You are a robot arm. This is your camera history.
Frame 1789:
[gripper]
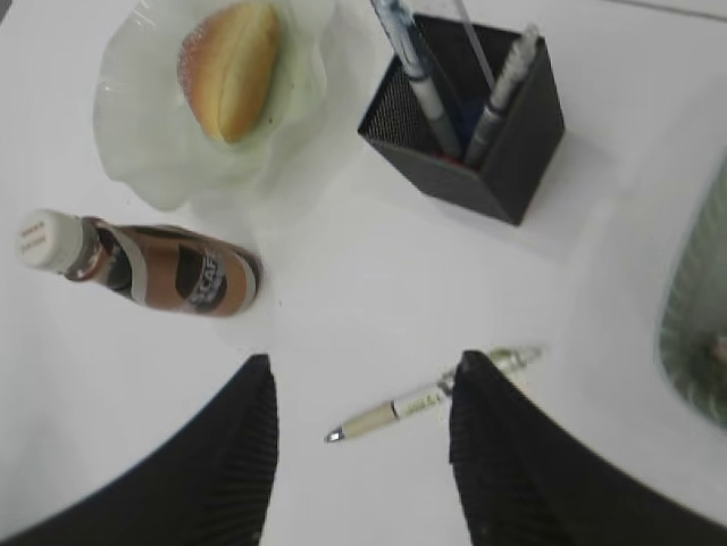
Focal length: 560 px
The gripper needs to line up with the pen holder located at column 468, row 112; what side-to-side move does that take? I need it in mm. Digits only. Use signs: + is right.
+76

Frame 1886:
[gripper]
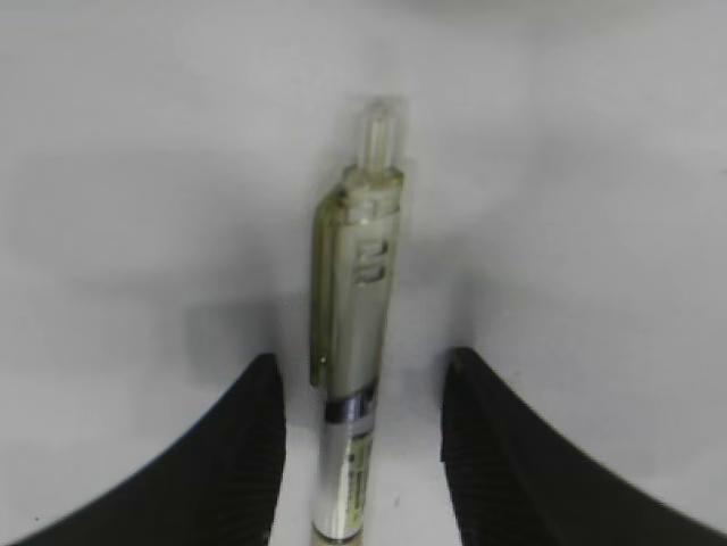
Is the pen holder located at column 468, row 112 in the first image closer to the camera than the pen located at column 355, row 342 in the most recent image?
no

